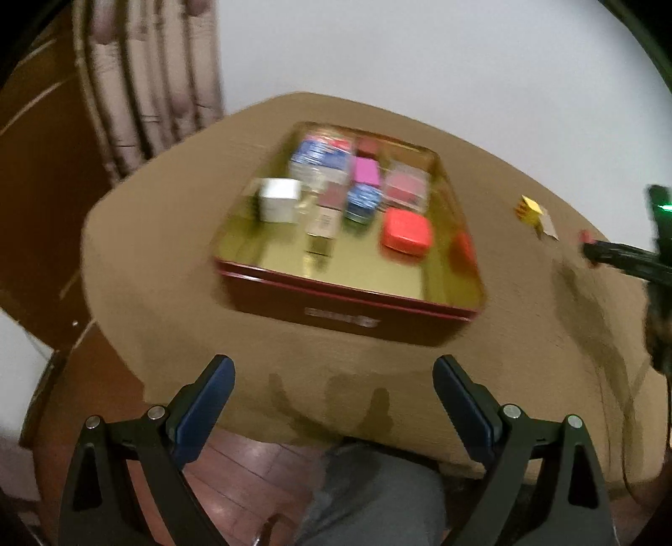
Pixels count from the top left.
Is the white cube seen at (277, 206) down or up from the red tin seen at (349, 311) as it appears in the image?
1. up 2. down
1
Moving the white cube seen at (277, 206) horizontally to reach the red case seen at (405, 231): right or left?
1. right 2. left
1
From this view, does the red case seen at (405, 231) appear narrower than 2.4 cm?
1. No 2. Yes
1
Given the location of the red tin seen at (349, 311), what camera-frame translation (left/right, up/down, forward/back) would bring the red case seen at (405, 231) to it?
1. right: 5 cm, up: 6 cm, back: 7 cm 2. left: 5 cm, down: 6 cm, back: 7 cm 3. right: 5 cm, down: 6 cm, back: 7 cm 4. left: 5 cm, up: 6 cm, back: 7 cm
2
